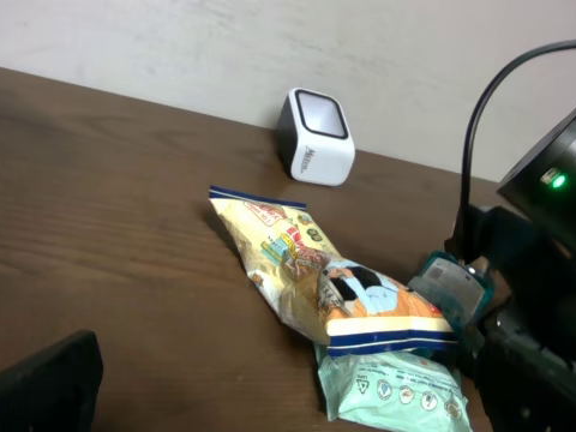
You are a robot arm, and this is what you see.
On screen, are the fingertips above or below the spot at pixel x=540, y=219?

below

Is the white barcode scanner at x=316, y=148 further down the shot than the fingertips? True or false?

false

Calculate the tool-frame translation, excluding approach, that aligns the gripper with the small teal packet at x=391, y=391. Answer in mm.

right by 72 millimeters, down by 148 millimeters

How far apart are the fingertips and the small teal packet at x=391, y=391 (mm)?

199 millimeters

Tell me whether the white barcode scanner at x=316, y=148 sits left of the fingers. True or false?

false

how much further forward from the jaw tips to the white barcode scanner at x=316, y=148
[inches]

16.0 inches

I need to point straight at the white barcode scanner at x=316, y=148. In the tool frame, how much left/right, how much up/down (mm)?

right by 37 millimeters, down by 66 millimeters

